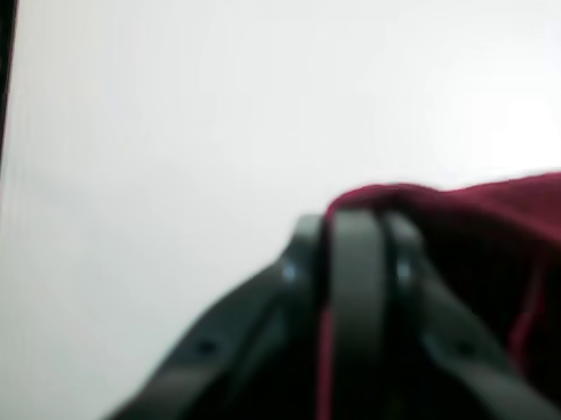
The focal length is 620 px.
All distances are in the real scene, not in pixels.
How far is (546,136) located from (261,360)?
0.623ft

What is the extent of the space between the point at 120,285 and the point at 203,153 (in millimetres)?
85

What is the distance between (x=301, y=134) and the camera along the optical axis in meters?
0.310

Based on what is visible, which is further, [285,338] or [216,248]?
[216,248]

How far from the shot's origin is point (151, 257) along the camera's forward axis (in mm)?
340

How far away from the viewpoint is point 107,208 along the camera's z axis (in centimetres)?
37.7

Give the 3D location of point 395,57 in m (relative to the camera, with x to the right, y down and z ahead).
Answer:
(0.054, -0.070, 0.295)

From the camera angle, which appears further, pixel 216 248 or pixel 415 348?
pixel 216 248

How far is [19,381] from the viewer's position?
1.194 feet

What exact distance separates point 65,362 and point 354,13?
0.241 metres

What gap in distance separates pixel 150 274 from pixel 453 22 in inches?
7.64

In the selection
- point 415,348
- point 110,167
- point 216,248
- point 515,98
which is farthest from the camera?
point 110,167

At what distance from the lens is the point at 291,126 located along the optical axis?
31.6cm

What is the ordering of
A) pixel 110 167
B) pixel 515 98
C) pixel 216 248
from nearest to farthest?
pixel 515 98 → pixel 216 248 → pixel 110 167

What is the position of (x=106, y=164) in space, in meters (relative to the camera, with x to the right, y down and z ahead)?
(-0.104, -0.026, 0.393)

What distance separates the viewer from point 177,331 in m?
0.307

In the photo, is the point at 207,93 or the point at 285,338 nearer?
the point at 285,338

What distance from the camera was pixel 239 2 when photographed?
0.378 meters

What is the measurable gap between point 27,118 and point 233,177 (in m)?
0.214

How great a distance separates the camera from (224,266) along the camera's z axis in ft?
1.004

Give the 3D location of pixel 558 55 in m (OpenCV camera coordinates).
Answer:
(0.110, -0.061, 0.247)

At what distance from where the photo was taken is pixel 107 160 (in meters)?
0.394

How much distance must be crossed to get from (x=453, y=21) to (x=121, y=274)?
8.37 inches
